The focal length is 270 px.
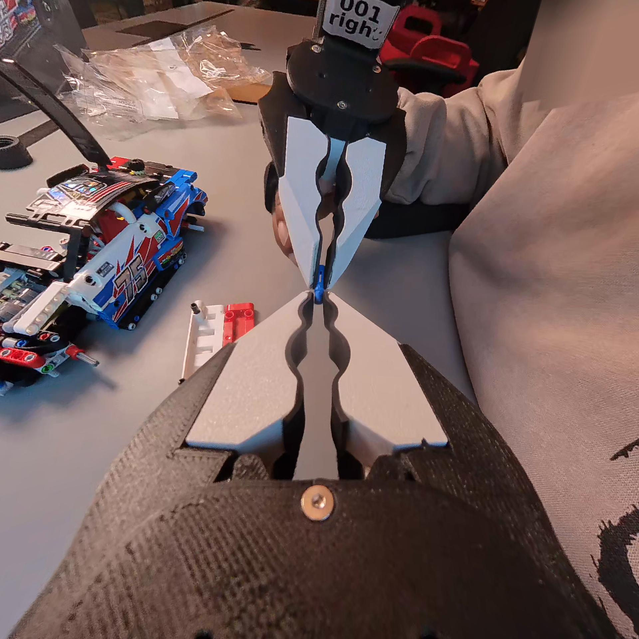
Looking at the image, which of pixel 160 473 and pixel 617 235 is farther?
pixel 617 235

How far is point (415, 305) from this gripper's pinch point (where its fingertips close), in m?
0.14

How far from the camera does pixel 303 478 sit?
0.17 m

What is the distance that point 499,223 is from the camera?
0.23 metres

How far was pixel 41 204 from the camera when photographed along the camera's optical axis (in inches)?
7.55

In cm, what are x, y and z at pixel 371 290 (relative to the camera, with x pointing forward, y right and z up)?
(26.9, 5.2, 2.9)

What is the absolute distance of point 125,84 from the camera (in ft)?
1.35

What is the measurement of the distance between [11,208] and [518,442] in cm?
51.5

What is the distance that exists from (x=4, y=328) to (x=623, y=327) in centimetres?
36.0

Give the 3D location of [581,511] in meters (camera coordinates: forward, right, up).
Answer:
(0.136, 0.133, -0.097)

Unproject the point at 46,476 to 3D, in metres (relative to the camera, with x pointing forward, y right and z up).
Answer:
(0.154, -0.157, -0.090)

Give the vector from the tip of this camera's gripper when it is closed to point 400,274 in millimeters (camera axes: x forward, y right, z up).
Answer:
(135, 87, 34)

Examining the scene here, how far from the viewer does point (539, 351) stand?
173mm

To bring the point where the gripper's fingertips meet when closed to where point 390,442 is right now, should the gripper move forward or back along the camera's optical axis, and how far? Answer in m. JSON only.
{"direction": "back", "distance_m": 0.088}

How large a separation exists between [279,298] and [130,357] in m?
0.13

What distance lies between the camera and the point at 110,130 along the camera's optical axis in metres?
0.42

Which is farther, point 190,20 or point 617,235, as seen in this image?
point 190,20

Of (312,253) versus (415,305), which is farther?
(415,305)

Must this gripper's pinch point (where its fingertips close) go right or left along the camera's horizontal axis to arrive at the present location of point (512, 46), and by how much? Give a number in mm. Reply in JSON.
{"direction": "right", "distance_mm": 556}

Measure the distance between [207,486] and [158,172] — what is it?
321 mm

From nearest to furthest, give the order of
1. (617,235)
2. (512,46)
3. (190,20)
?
(617,235), (512,46), (190,20)

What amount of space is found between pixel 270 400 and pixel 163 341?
0.581 feet

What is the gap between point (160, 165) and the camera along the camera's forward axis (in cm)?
28.2

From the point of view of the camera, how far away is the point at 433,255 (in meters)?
0.31

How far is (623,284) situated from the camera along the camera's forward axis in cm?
14.2

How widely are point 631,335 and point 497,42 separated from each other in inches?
46.63

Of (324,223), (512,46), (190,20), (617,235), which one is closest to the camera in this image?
(617,235)
